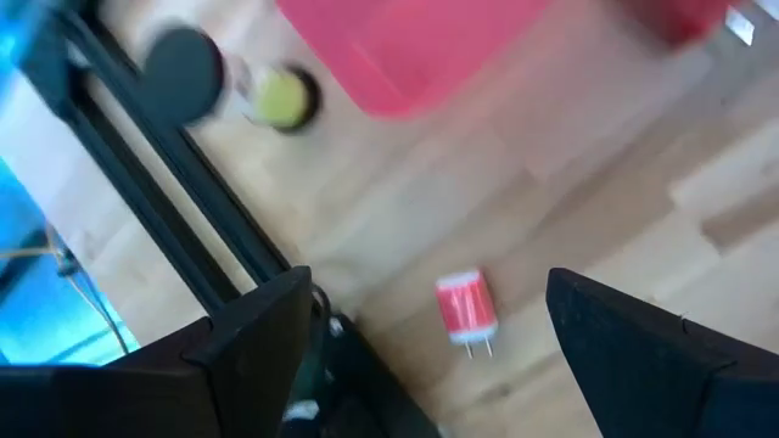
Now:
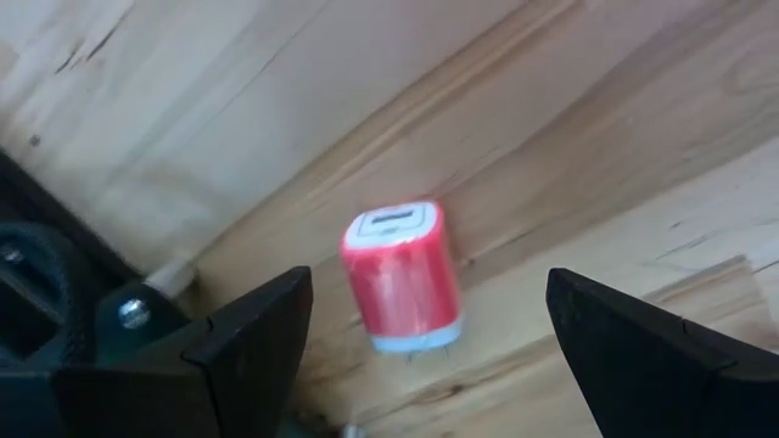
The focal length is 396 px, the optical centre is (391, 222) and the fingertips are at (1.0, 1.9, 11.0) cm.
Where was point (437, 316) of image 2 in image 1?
[482, 318]
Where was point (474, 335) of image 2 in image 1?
[511, 348]
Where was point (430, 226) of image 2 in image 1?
[475, 276]
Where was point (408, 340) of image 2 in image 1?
[468, 333]
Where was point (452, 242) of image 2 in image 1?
[489, 288]
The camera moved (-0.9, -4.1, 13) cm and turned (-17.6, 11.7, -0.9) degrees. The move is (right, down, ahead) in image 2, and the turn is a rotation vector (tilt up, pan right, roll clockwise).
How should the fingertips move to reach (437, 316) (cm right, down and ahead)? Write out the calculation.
In image 1: (482, 318)
Lens distortion: small
Corrected for the turn = (482, 318) rotated by (17.6, -11.7, 0.9) degrees = (397, 194)
Disparity in y = 194 - 316 = -122 px
Pixels from centre = 194 - 222 = -28 px
Depth = (focal length × move down - pixels from centre × move ahead) / disparity = (396 × (-4.1) - (-28) × 13) / (-122) = (-1623.6 - (-364)) / (-122) = -1259.6 / (-122) = 10.3 cm
Right of the camera = (x - centre x) × depth / focal length = (437 - 391) × 10.3 / 396 = 1.2 cm
Down from the camera = (y - centre y) × depth / focal length = (316 - 222) × 10.3 / 396 = 2.4 cm
Offset = (right, down, depth) - fingertips = (1.2, 2.4, 10.3) - (1.0, 1.9, 11.0) = (0.2, 0.5, -0.7) cm
Is that point where the fingertips would close? yes
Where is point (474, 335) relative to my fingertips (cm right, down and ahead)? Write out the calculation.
In image 1: (511, 348)
Lens distortion: small
Corrected for the turn = (511, 348) rotated by (17.6, -11.7, 0.9) degrees = (422, 221)
Disparity in y = 221 - 335 = -114 px
Pixels from centre = 221 - 222 = -1 px
Depth = (focal length × move down - pixels from centre × move ahead) / disparity = (396 × (-4.1) - (-1) × 13) / (-114) = (-1623.6 - (-13)) / (-114) = -1610.6 / (-114) = 14.1 cm
Right of the camera = (x - centre x) × depth / focal length = (474 - 391) × 14.1 / 396 = 3.0 cm
Down from the camera = (y - centre y) × depth / focal length = (335 - 222) × 14.1 / 396 = 4.0 cm
Offset = (right, down, depth) - fingertips = (3.0, 4.0, 14.1) - (1.0, 1.9, 11.0) = (2.0, 2.1, 3.1) cm
Is that point where the fingertips would close? no
